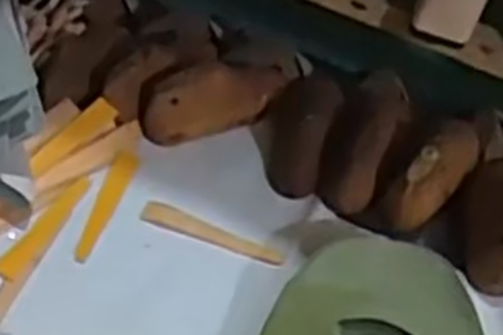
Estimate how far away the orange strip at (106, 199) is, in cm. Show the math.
Opposite edges: (133, 151), (75, 259)
Real span ~ 9.6 cm
Span in the image = sqrt((133 - 75)**2 + (259 - 151)**2) = 123 px
Focal length ~ 990 px
Distance = focal length * real span / span in the image = 990 * 9.6 / 123 = 77.3 cm
